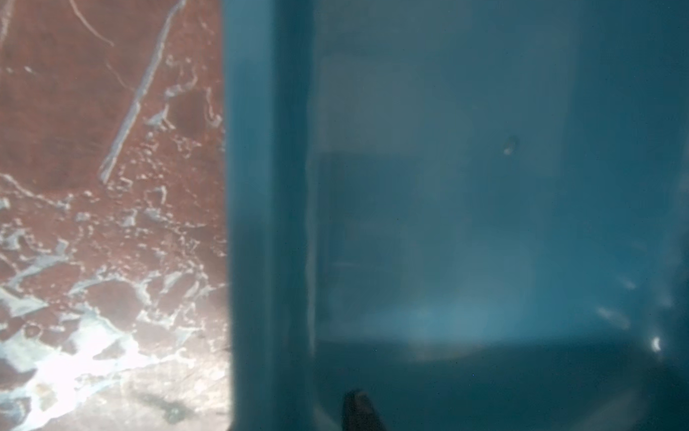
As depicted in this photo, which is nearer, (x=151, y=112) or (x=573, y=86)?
(x=151, y=112)

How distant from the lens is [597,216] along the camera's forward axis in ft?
0.425

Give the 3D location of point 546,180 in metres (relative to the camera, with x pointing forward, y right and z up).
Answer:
(0.124, 0.067, 0.011)

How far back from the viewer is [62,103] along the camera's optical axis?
0.088 meters

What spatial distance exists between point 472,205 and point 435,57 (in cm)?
4.6

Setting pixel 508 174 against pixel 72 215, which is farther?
pixel 508 174

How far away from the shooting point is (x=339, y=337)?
11.9 centimetres

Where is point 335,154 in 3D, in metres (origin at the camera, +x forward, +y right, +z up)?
(0.107, -0.003, 0.018)

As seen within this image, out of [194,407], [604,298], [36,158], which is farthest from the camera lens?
[604,298]

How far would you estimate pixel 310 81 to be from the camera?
0.331ft

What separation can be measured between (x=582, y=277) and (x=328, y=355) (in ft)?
0.314

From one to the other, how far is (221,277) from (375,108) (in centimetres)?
7.2

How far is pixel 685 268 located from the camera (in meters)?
0.135

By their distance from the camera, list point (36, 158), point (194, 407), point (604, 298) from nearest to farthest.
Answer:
point (36, 158) < point (194, 407) < point (604, 298)

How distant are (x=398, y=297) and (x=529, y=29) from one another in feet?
0.296

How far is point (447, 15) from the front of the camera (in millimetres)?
107

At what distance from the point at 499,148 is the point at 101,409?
6.31 inches

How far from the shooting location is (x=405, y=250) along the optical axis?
118mm

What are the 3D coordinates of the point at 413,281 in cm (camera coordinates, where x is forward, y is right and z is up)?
(12.1, 2.3, -2.1)

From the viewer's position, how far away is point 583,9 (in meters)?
0.115

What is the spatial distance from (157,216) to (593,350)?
6.48 inches

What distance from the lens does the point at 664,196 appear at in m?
0.132

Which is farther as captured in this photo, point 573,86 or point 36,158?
point 573,86
